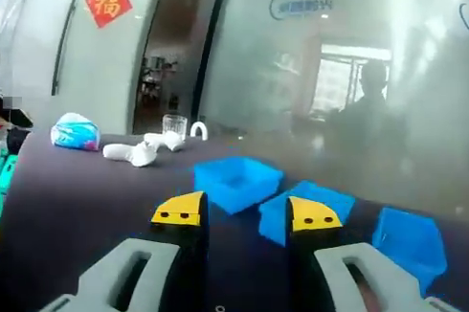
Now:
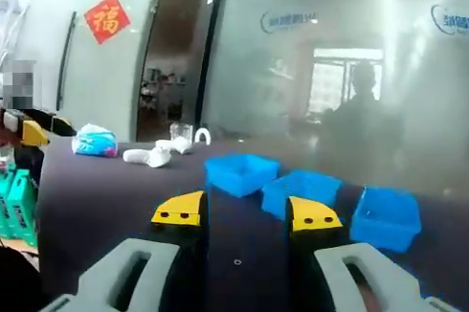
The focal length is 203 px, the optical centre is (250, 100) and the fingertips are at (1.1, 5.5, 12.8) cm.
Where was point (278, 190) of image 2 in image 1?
[277, 209]
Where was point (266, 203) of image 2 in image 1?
[264, 224]
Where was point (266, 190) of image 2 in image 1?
[264, 211]
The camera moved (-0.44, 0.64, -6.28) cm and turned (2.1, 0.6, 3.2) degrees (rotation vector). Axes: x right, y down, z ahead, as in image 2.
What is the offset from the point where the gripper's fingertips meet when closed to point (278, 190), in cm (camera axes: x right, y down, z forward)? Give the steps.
Match in image 1: (277, 209)
Lens distortion: too large to triangulate
Depth ≈ 33.6 cm
Right of the camera ≈ 4.8 cm
Down from the camera ≈ 16.2 cm
Offset = (right, down, depth) − fingertips = (4.8, 16.2, 33.6) − (1.1, 5.5, 12.8) = (3.7, 10.7, 20.8) cm
Would the fingertips close on that exact spot? no
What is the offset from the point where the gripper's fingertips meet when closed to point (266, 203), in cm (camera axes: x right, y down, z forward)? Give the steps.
Match in image 1: (264, 224)
Lens distortion: too large to triangulate
Depth ≈ 34.9 cm
Right of the camera ≈ 2.9 cm
Down from the camera ≈ 19.5 cm
Offset = (right, down, depth) − fingertips = (2.9, 19.5, 34.9) − (1.1, 5.5, 12.8) = (1.8, 14.0, 22.1) cm
Would the fingertips close on that exact spot? no
